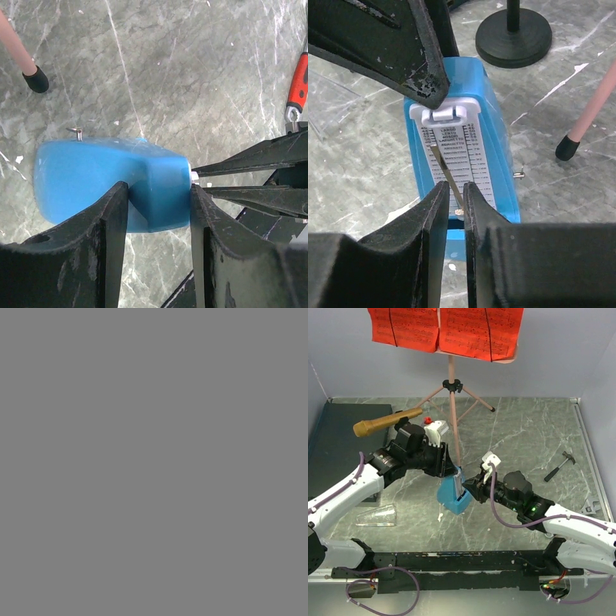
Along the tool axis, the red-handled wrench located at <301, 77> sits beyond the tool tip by 33.2 cm.
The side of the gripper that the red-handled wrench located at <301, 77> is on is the right.
